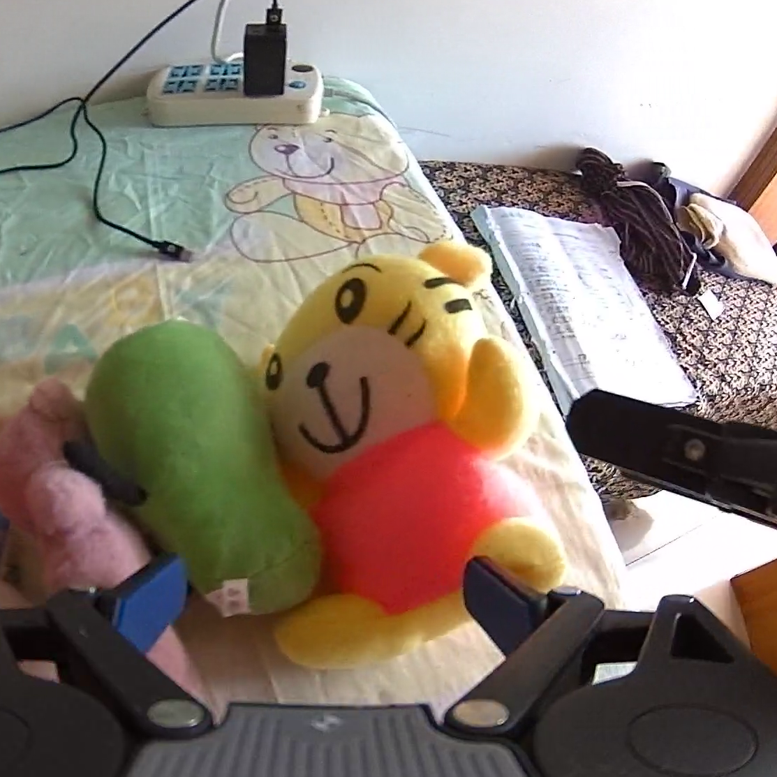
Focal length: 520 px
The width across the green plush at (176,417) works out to 0.056 m.
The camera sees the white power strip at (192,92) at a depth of 0.391 m.
